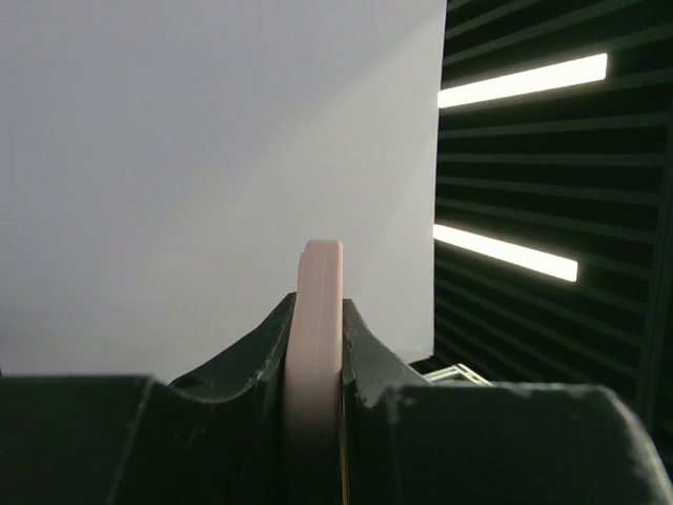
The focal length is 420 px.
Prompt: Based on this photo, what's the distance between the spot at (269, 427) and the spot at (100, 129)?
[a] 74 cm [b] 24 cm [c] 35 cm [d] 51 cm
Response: a

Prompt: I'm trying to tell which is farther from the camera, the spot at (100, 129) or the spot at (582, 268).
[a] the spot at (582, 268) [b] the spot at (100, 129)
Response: a

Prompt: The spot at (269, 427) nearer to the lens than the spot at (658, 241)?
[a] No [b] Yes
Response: b

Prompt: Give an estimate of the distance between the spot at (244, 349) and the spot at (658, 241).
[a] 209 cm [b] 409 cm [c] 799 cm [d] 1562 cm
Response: a

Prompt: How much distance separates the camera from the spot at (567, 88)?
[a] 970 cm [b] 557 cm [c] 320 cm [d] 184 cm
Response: d

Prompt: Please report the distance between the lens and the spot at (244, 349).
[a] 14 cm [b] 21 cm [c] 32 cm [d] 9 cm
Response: d

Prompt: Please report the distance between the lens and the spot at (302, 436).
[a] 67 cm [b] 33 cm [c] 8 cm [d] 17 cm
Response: c

